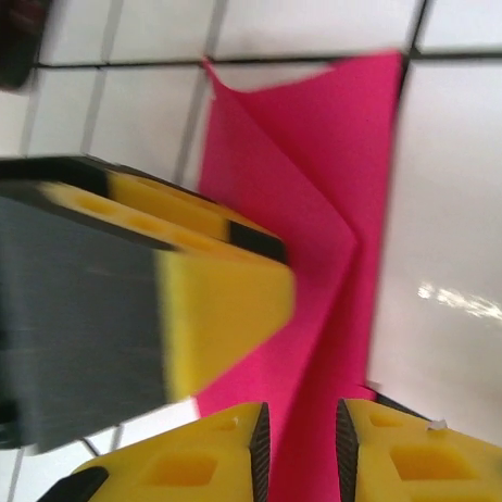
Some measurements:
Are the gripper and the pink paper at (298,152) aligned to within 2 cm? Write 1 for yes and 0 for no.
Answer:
0
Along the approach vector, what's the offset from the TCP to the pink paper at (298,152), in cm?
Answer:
8.4
